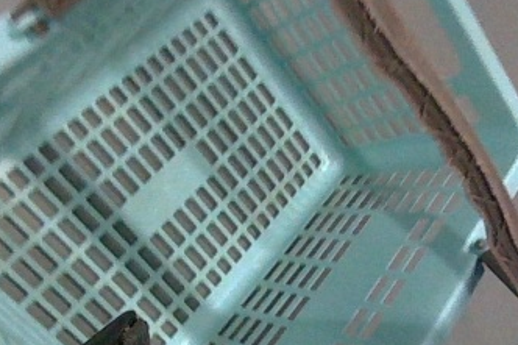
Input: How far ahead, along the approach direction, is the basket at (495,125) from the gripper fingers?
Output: 0.376 m
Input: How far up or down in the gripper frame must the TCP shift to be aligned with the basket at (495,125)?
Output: Down by 0.118 m
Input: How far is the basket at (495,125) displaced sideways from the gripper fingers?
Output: Right by 0.116 m
